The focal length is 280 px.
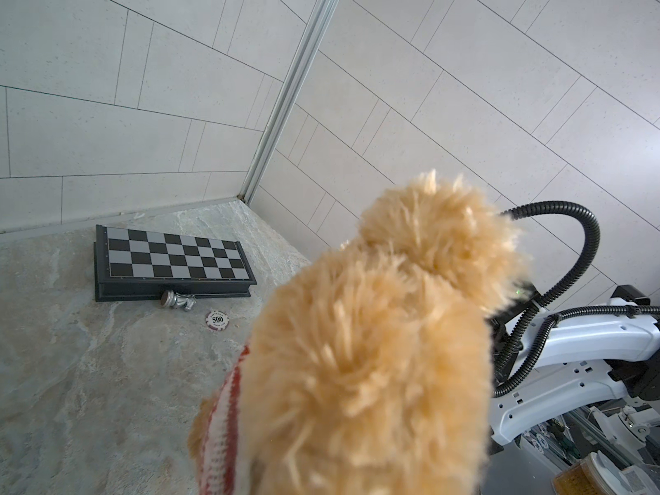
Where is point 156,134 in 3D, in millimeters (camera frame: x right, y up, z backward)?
(-338, 205, -568)

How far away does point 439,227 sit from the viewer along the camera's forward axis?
79mm

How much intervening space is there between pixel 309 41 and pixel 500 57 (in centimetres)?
45.1

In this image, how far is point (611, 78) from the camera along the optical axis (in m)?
0.544

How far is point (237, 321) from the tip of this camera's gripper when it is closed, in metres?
0.482

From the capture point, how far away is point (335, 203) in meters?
0.829

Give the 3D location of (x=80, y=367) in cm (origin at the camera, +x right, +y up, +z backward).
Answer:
(-31.6, -14.3, -35.6)

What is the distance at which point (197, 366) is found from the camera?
0.431 m

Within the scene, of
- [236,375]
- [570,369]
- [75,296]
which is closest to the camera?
[236,375]

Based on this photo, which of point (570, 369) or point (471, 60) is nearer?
point (570, 369)

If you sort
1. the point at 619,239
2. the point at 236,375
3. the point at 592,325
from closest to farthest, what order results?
the point at 236,375, the point at 592,325, the point at 619,239

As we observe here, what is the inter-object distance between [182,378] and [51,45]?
17.43 inches

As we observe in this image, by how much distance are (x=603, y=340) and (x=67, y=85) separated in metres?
0.765

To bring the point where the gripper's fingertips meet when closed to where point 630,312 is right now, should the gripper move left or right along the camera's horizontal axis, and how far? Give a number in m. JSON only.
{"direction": "right", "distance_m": 0.364}

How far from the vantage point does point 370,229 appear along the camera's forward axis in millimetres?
91

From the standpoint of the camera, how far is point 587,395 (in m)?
0.365

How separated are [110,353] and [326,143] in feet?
2.124

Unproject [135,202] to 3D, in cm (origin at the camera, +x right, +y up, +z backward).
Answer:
(-41.9, 8.8, -62.2)

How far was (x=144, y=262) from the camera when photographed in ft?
1.569

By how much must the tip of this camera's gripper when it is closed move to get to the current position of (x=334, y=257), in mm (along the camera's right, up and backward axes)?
(-2, 53, 12)

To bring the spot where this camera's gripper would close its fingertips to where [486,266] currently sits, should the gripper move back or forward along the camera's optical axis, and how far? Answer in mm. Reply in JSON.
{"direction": "back", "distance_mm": 20}

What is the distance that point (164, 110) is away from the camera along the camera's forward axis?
553 millimetres

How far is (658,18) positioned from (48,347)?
1.091 meters

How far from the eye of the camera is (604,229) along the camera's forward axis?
1.957 feet

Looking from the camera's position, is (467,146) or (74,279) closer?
(74,279)

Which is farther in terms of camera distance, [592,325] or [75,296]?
[75,296]

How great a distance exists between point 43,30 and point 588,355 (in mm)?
760
